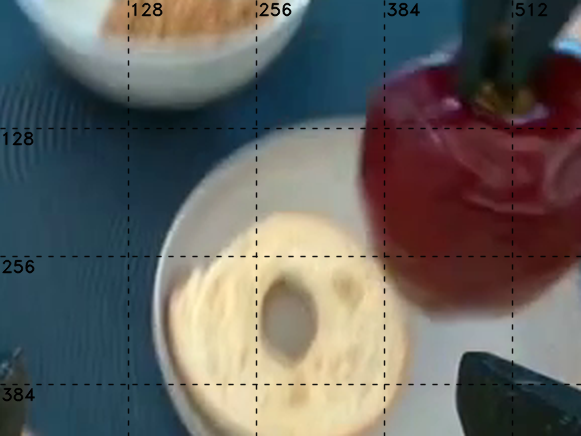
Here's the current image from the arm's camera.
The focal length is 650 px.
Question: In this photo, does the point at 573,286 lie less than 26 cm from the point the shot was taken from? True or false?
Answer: false

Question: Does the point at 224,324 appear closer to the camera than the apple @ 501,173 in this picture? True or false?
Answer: false

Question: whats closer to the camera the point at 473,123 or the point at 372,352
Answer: the point at 473,123

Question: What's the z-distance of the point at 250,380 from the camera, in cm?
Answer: about 27.1 cm

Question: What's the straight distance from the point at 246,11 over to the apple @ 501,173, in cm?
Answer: about 23.3 cm

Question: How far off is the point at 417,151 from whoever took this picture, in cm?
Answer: about 17.9 cm

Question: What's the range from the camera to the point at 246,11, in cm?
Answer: about 36.8 cm

